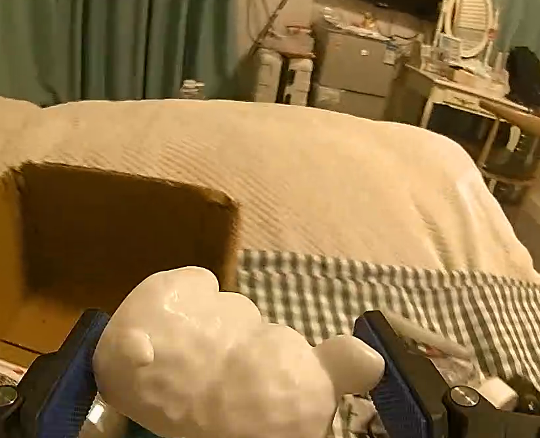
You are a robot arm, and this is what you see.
**Question:** Which is at less depth: the surface at (x=312, y=76) or the surface at (x=32, y=271)?
**Answer:** Of the surface at (x=312, y=76) and the surface at (x=32, y=271), nearest the camera position is the surface at (x=32, y=271).

**Question:** quick q: the surface at (x=313, y=380) under 0.2 m from the cam?
**Answer:** yep

**Question:** Quick one: how much further out is the surface at (x=479, y=162) than the surface at (x=331, y=222)?
**Answer:** Along the optical axis, the surface at (x=479, y=162) is offset behind the surface at (x=331, y=222) by 1.139 m.

**Question:** Tell me the distance from the viewpoint to the surface at (x=403, y=412).
**Answer:** The surface at (x=403, y=412) lies at roughly 0.080 m from the camera.

**Question:** How far is the surface at (x=393, y=345) from me, looking through this camera?
**Answer:** The distance between the lens and the surface at (x=393, y=345) is 0.096 m.

**Question:** What's the spatial distance between the surface at (x=331, y=222) and the surface at (x=32, y=271)?
**Answer:** The vector from the surface at (x=331, y=222) to the surface at (x=32, y=271) has a length of 0.374 m.

**Question:** Please give distance of the surface at (x=403, y=412) from the surface at (x=312, y=76).
**Answer:** Straight-line distance, the surface at (x=403, y=412) to the surface at (x=312, y=76): 2.042 m.

